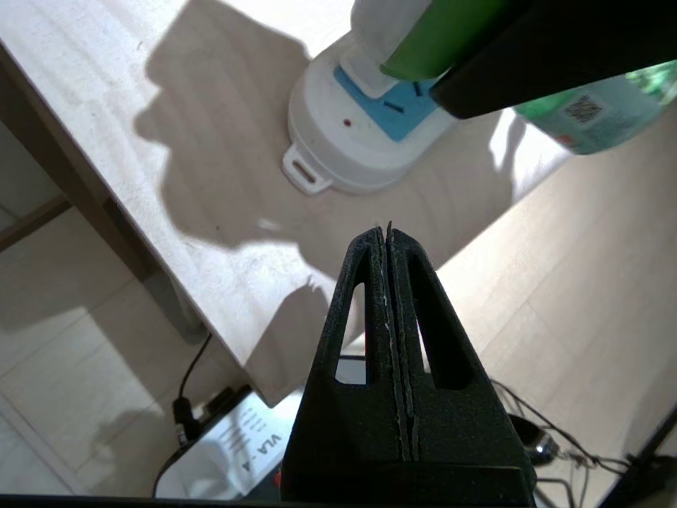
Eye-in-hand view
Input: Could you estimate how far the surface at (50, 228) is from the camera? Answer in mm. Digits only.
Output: 778
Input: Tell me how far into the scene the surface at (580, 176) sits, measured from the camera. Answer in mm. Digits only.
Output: 1187
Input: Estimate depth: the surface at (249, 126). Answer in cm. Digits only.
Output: 19
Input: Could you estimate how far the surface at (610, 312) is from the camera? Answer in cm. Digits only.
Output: 113
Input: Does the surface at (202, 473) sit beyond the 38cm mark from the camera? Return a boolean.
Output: true
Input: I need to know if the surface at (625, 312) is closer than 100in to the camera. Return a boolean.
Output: true
